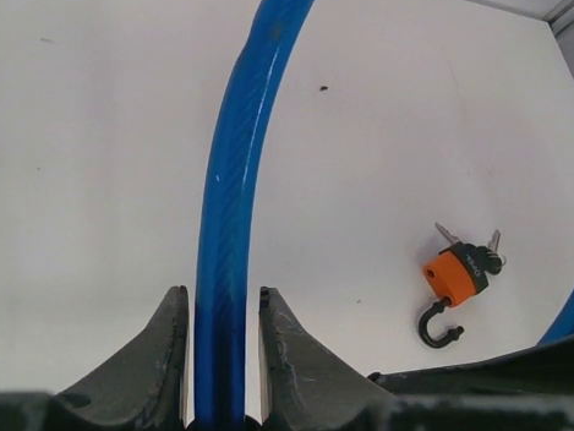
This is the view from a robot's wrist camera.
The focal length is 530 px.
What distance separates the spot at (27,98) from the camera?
37cm
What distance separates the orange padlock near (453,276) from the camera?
45cm
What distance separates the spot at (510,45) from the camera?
70cm
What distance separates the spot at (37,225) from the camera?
33cm
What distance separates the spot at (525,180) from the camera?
59cm
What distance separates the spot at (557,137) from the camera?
66cm
